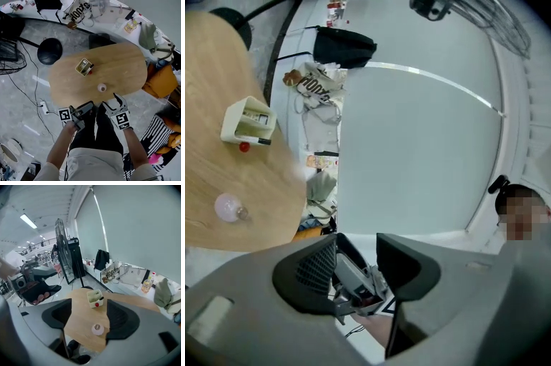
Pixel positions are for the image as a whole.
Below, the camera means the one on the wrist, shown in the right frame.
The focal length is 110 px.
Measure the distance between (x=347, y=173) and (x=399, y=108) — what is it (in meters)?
0.76

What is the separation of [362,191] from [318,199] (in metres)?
0.42

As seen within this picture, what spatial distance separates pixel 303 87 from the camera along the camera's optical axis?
50.2 cm

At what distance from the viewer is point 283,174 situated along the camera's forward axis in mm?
451

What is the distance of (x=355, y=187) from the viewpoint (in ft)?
3.38

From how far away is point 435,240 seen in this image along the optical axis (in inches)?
49.19

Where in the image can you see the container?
(247, 122)

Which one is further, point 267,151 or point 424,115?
point 424,115

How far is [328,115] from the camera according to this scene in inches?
25.57

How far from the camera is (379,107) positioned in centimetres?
80.8

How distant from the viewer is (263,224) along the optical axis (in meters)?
0.32

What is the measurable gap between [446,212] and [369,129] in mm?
1321

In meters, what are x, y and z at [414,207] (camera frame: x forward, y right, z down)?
(1.131, 0.516, 0.271)

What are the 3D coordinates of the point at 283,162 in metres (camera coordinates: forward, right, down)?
(0.442, -0.421, -0.102)

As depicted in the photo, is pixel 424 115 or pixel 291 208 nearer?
pixel 291 208

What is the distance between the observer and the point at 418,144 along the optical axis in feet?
3.00

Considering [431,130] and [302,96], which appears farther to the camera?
[431,130]

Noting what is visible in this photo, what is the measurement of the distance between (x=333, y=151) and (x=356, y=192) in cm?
45.0
